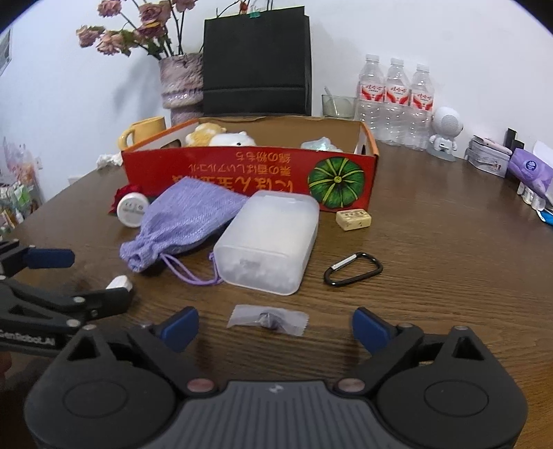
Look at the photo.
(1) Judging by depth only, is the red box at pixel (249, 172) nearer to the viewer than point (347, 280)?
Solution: No.
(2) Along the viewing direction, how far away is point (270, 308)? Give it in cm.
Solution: 16.9 cm.
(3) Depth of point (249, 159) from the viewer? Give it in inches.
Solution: 10.3 in.
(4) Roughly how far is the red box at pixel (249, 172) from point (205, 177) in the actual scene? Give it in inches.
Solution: 2.2 in.
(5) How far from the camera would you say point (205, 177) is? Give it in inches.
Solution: 11.4 in.
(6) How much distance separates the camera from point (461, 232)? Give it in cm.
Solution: 25.2 cm.
